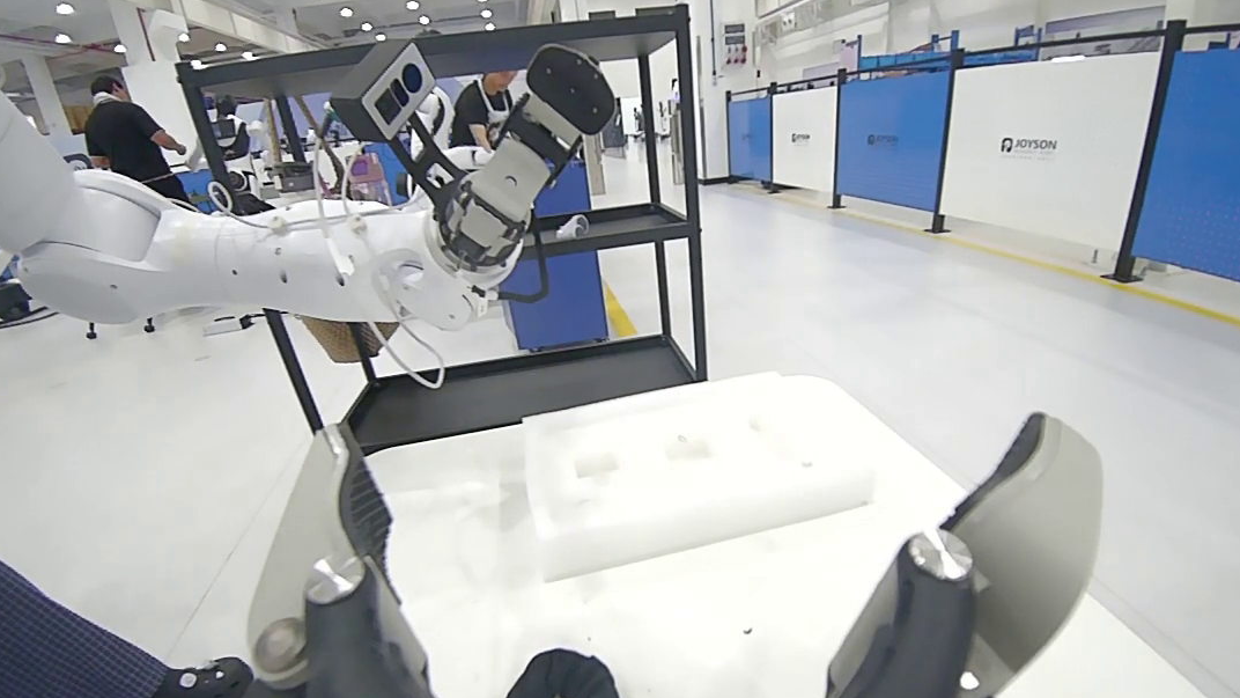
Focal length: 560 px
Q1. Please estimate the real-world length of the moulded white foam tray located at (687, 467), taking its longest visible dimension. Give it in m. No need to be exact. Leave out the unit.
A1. 0.29

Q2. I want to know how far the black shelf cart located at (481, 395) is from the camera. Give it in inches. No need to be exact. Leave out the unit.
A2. 43

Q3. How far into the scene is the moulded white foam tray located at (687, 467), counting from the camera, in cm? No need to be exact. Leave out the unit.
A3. 51

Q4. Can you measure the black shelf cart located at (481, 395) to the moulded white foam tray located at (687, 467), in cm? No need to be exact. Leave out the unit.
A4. 70

